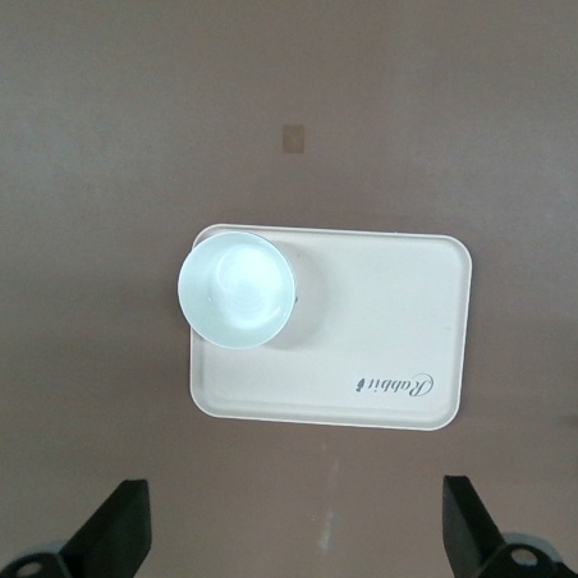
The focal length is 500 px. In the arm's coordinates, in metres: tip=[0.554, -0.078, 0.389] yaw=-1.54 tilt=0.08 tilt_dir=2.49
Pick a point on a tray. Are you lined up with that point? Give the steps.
Tray: at (402, 306)
Spot straight below the gripper: (339, 301)
Offset right in the image ≈ 0.069 m
Offset up in the image ≈ -0.006 m
Image right, in the arm's axes = (cos(yaw), sin(yaw)) = (cos(-1.54), sin(-1.54)) = (0.031, -1.000)
Image up, in the arm's axes = (-sin(yaw), cos(yaw)) = (1.000, 0.031)
Move = offset right * image right + offset up * image up = 0.069 * (0.031, -1.000) + (-0.006) * (1.000, 0.031) = (-0.004, -0.069) m
New position = tip + move = (0.554, -0.078) + (-0.004, -0.069) = (0.550, -0.147) m
Length of the move = sqrt((-0.004)^2 + (-0.069)^2) = 0.069 m
Lined up (within 0.02 m)? 0.069 >= 0.02, so no
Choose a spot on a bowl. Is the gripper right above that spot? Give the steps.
Bowl: at (237, 289)
Spot straight below the gripper: (339, 301)
Offset right in the image ≈ -0.112 m
Offset up in the image ≈ 0.016 m
Image right, in the arm's axes = (cos(yaw), sin(yaw)) = (cos(-1.54), sin(-1.54)) = (0.031, -1.000)
Image up, in the arm's axes = (-sin(yaw), cos(yaw)) = (1.000, 0.031)
Move = offset right * image right + offset up * image up = -0.112 * (0.031, -1.000) + 0.016 * (1.000, 0.031) = (0.013, 0.112) m
New position = tip + move = (0.554, -0.078) + (0.013, 0.112) = (0.567, 0.034) m
Length of the move = sqrt(0.013^2 + 0.112^2) = 0.113 m
Lined up (within 0.02 m)? 0.113 >= 0.02, so no
